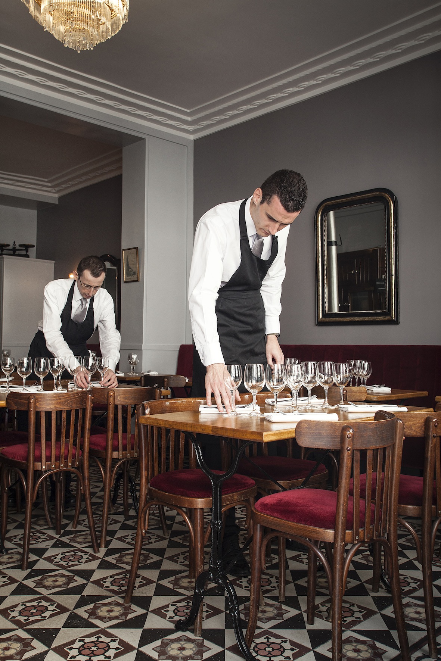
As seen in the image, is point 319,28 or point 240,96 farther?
point 240,96

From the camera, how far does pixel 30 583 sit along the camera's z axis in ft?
7.91

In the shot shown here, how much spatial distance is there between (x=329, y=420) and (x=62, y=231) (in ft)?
26.6

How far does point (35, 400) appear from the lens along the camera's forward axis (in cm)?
259

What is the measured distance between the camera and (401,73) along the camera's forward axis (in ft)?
15.5

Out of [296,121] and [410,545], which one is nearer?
[410,545]

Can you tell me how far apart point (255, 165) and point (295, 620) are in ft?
15.8

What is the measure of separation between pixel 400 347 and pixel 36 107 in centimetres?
425

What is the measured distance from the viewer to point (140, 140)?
21.0ft

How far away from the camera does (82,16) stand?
3.48 meters

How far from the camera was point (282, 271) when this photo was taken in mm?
2852

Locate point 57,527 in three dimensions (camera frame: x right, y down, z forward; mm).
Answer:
(-922, 1112, 3105)

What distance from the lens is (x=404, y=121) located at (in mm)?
4707

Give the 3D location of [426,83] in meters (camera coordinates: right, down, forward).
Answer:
(1.71, -2.05, 4.56)

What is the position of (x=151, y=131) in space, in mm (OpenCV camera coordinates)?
(-802, -2310, 6379)

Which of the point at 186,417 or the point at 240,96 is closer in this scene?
the point at 186,417

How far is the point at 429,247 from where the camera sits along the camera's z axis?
4531 millimetres

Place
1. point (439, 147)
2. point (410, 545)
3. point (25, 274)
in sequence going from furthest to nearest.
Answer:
point (25, 274), point (439, 147), point (410, 545)

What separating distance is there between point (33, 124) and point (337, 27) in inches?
145

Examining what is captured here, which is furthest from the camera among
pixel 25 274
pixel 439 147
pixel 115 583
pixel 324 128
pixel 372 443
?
pixel 25 274

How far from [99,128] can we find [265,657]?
221 inches

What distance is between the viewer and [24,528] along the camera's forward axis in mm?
2613

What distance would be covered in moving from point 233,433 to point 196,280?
0.86 metres
